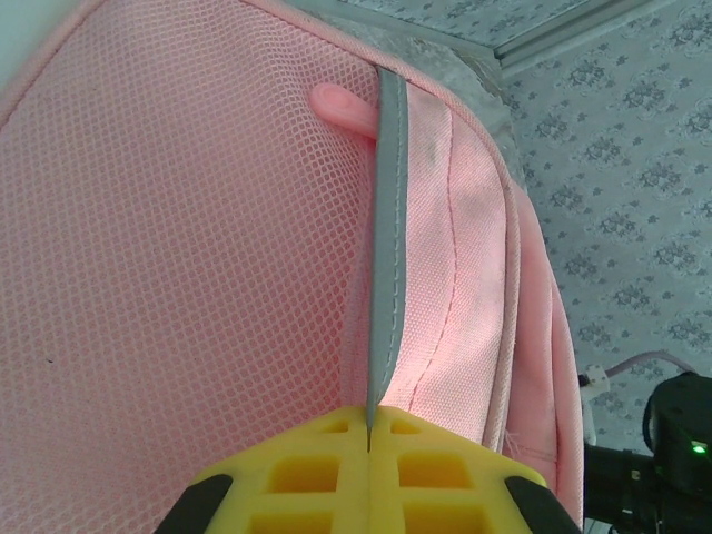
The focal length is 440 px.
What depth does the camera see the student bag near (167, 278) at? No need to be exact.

From the lens, the student bag near (167, 278) is about 11 centimetres away.

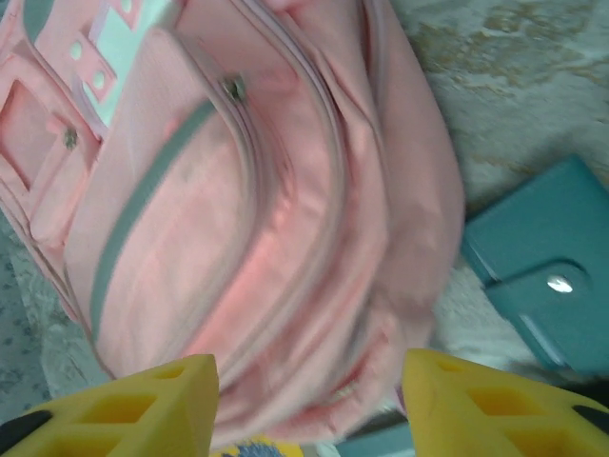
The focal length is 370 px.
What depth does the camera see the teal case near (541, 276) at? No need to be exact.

From the lens, the teal case near (541, 276) is about 20 centimetres away.

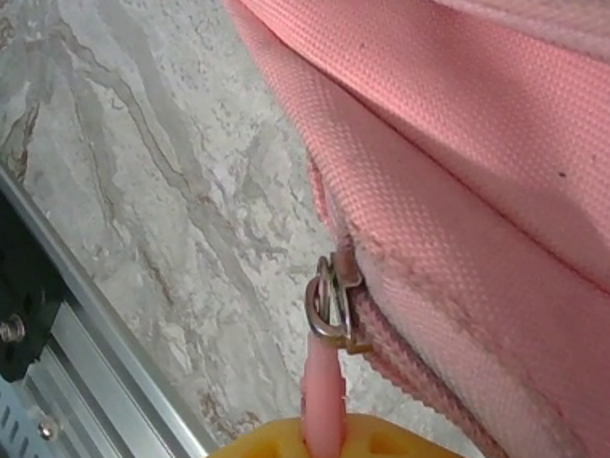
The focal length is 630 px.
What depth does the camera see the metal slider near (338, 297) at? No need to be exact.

From the lens, the metal slider near (338, 297) is about 8 centimetres away.

